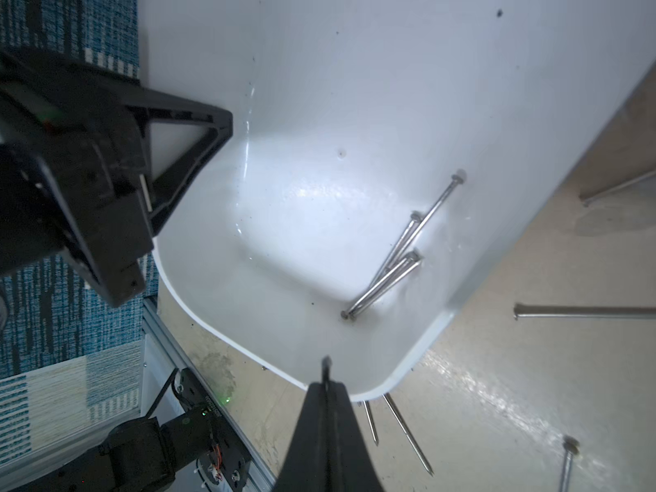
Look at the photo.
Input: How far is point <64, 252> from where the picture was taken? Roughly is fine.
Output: Approx. 11 cm
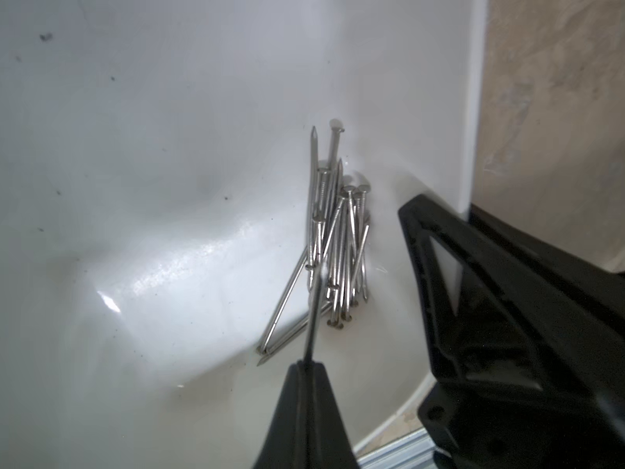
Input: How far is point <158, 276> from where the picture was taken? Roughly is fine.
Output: Approx. 14 cm
